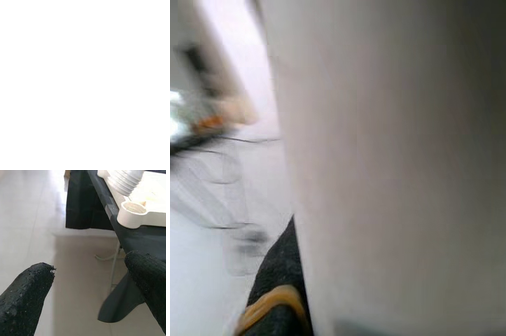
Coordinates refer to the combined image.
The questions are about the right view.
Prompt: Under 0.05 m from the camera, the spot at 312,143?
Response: no

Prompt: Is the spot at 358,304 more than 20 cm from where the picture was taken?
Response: no

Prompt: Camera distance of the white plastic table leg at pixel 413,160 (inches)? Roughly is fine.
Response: 2

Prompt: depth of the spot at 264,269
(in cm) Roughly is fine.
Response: 8

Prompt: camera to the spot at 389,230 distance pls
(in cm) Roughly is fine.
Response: 6

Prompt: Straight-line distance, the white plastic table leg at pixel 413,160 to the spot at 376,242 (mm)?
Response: 20

